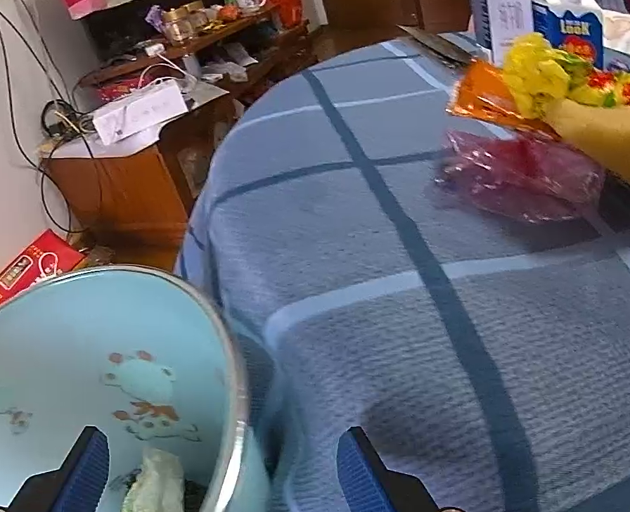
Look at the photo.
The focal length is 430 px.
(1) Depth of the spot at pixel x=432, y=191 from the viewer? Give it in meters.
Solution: 0.219 m
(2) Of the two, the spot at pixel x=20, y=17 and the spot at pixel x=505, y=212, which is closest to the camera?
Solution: the spot at pixel x=505, y=212
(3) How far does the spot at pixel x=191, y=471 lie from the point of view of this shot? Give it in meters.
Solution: 0.315 m
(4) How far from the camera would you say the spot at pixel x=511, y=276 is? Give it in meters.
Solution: 0.162 m
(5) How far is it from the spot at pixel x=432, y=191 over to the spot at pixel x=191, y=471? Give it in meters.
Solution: 0.281 m
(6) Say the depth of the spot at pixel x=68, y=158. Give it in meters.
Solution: 1.146 m
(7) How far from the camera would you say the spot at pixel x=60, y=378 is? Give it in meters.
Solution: 0.260 m
